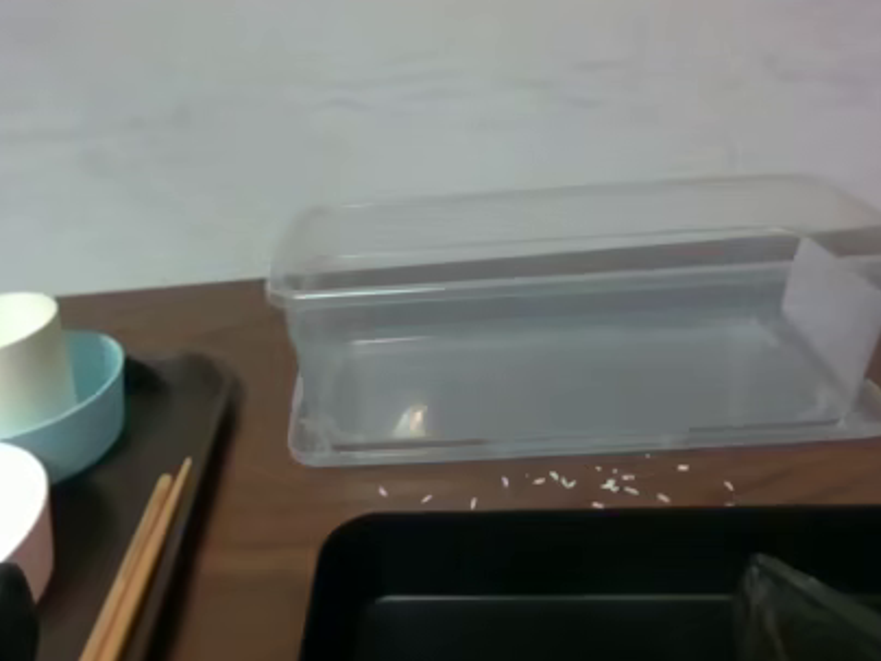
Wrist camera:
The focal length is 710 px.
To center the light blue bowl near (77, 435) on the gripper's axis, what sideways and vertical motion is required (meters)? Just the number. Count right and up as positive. (-0.160, -0.122)
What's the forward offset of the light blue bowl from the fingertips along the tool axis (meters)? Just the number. 0.259
